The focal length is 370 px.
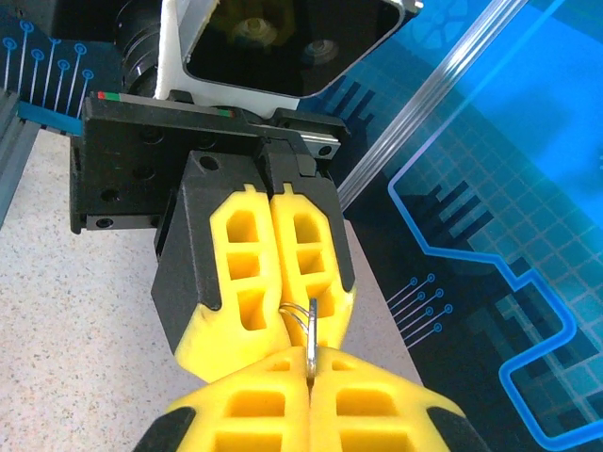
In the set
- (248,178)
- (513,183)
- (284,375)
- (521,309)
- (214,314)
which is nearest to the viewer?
(284,375)

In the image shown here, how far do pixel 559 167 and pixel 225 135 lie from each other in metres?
0.68

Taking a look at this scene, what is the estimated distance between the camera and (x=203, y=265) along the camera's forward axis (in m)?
0.10

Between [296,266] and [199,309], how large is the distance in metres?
0.03

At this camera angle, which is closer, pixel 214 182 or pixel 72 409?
pixel 214 182

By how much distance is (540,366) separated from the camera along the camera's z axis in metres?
0.57

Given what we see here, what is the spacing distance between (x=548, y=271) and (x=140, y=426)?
62.4cm

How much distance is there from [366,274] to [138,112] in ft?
2.62

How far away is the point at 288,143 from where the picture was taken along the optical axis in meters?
0.13

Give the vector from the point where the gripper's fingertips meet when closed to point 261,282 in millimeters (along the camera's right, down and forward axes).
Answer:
(-13, -20, 12)

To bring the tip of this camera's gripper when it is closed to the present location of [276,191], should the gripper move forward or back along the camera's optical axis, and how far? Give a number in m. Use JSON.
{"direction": "forward", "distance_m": 0.024}

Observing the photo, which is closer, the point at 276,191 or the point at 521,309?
the point at 276,191

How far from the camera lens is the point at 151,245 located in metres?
0.58

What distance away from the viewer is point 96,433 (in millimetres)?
379

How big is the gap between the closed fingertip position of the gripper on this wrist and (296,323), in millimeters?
16

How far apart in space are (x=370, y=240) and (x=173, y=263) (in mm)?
836

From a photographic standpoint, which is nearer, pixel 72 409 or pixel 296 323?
pixel 296 323

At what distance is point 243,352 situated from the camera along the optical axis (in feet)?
0.32

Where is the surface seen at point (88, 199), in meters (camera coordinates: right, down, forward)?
(-0.071, -0.010, 0.120)

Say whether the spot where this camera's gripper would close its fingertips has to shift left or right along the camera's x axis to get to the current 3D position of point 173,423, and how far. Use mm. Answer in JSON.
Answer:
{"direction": "left", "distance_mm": 22}

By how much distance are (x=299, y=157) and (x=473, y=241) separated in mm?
666

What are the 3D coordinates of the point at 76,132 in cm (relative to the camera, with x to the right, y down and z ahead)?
(-41.5, -17.9, 67.0)

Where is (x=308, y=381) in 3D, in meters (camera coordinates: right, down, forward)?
(0.001, 0.030, 0.073)

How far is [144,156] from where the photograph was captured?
112mm

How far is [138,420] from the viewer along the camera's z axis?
0.41 meters

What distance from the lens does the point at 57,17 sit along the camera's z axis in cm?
16.9

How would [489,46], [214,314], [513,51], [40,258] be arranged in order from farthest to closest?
[489,46] > [513,51] > [40,258] > [214,314]
